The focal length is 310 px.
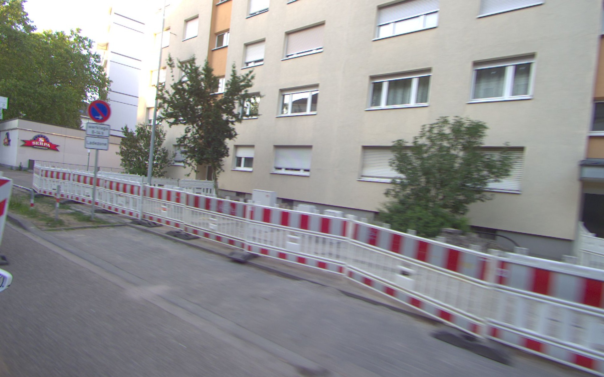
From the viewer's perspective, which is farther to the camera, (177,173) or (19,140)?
(19,140)

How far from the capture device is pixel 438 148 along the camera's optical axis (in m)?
9.17

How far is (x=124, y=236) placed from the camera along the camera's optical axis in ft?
24.2

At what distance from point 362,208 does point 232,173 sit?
8211mm

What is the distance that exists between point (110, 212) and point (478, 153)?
11.8 m

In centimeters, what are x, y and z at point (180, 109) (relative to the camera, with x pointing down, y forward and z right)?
(-350, 1288, -512)

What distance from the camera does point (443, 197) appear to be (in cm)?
932

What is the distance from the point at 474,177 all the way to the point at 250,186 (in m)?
11.0

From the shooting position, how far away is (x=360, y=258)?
7219 mm

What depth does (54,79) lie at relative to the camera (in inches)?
1453

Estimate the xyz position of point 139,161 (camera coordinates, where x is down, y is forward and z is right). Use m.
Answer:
(-2.23, 20.03, -10.57)

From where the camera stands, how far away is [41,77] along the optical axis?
3397 centimetres

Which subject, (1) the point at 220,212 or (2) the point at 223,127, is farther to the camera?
(2) the point at 223,127

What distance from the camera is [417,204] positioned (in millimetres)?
8400

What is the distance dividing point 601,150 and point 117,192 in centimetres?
1380

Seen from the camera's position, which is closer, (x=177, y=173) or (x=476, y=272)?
(x=476, y=272)

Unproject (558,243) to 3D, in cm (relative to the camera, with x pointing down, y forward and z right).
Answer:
(130, 895, 735)

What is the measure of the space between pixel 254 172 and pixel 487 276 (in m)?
14.0

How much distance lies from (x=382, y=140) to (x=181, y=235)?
8.31 m

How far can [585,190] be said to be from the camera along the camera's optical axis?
913 cm

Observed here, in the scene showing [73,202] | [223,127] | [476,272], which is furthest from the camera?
[223,127]

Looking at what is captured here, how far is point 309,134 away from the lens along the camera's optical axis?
47.2 ft

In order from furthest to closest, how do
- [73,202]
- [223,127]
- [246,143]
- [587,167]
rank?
[246,143] > [223,127] > [73,202] > [587,167]
